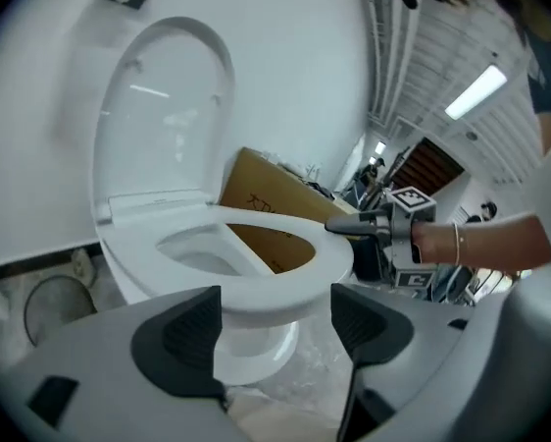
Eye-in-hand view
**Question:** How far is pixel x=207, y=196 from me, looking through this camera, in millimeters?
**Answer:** Pixel x=207, y=196 sits about 502 mm away.

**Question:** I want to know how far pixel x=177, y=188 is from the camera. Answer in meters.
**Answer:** 0.416 m.

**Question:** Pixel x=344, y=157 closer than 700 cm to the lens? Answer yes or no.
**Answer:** Yes

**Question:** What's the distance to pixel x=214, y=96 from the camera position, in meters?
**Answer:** Roughly 0.356 m from the viewpoint.

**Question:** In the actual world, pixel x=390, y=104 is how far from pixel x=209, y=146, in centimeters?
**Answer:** I'd say 325.6 cm.

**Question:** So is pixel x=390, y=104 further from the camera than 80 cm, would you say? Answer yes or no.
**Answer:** Yes

